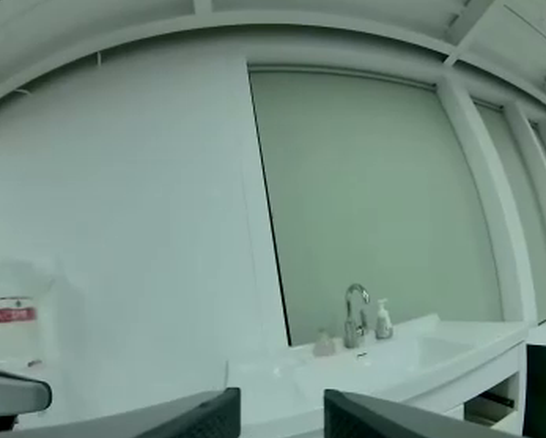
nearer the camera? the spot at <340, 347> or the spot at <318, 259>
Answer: The spot at <340, 347>
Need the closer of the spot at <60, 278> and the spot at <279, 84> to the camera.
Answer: The spot at <60, 278>
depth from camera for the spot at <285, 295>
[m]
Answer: 1.075 m
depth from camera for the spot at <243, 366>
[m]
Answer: 0.777 m
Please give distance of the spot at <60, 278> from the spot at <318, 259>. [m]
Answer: 1.250 m
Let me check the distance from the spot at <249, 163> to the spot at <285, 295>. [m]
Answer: 0.643 m
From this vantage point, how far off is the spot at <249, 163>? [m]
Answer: 1.121 m
